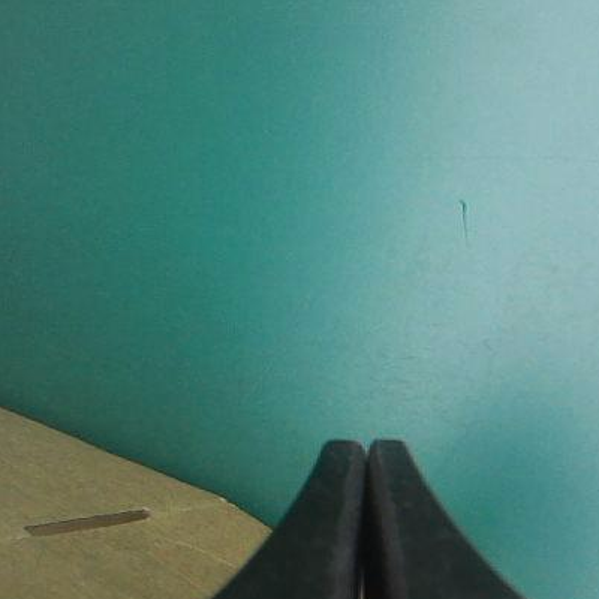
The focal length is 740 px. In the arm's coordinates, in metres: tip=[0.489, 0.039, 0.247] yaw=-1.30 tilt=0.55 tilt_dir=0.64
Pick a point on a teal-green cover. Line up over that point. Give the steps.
Teal-green cover: at (219, 225)
Going straight down, the gripper lands at: (452, 447)
Gap right in the picture ≈ -0.101 m
Gap up in the picture ≈ 0.092 m
Picture right, in the arm's axes = (cos(yaw), sin(yaw)) = (cos(-1.30), sin(-1.30)) = (0.267, -0.964)
Picture up, in the arm's axes = (-sin(yaw), cos(yaw)) = (0.964, 0.267)
Move = gap right × picture right + gap up × picture up = -0.101 × (0.267, -0.964) + 0.092 × (0.964, 0.267) = (0.062, 0.122) m
Target = tip + move = (0.489, 0.039) + (0.062, 0.122) = (0.551, 0.161) m
Length of the move = √(0.062² + 0.122²) = 0.137 m
Already lined up (within 0.02 m)? 0.137 ≥ 0.02, so no
